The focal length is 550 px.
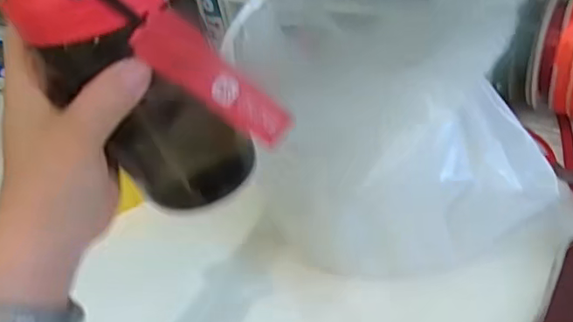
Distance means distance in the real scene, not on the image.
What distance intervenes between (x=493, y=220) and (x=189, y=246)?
0.384 metres

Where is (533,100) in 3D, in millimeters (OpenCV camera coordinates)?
(302, -76, 639)

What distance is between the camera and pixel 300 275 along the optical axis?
56.1cm

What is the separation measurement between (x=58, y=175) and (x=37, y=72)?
0.058 m

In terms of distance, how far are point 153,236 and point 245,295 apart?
0.196 meters

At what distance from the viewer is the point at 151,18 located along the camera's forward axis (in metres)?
0.292

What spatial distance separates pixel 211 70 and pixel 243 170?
0.281 ft

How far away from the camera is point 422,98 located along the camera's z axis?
399 millimetres

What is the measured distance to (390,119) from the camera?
1.355 feet

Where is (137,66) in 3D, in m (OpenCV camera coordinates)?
(-0.069, -0.045, 0.300)

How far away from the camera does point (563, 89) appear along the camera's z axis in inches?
23.05

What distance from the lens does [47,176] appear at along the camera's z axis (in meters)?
0.311

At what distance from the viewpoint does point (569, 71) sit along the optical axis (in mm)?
570

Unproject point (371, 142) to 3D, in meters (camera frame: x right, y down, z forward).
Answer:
(0.067, -0.014, 0.423)

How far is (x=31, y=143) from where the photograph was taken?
0.318 m

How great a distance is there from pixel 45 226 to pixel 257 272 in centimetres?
28.6

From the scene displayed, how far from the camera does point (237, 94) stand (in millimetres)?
321
